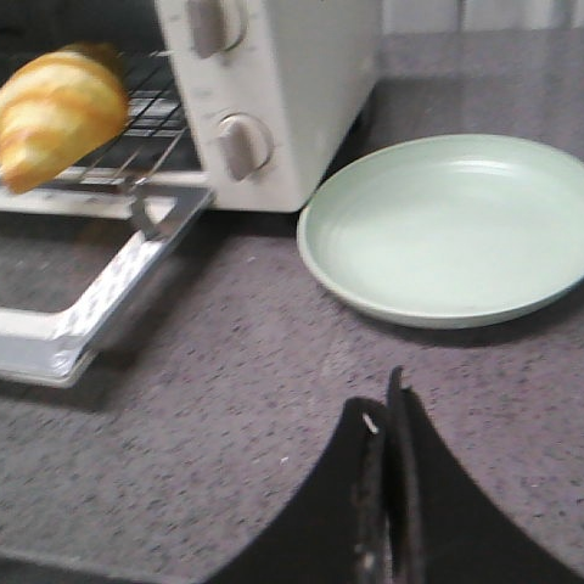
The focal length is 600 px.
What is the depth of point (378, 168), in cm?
44.6
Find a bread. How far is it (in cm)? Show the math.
Position in the image: (61, 106)
Opposite edges: (31, 61), (80, 159)
Apparent span = sqrt((80 - 31)^2 + (159 - 61)^2) = 110 px
Actual span: about 7.1 cm
Distance = focal length * actual span / apparent span = 600 * 7.1 / 110 = 38.7 cm
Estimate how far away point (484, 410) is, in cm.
29.5
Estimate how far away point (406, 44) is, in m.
0.69
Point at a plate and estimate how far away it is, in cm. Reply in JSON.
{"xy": [461, 230], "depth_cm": 40.4}
